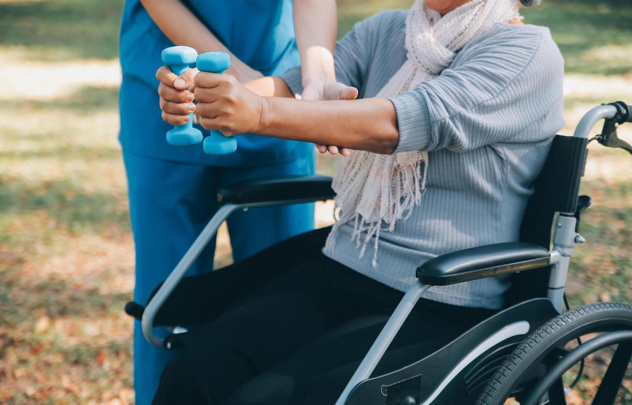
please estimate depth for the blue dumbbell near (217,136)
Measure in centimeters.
143.1 centimeters
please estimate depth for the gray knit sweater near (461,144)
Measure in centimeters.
154.7 centimeters
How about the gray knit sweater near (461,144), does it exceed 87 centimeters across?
no
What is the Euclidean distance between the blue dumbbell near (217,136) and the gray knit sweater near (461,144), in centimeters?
40.1 centimeters
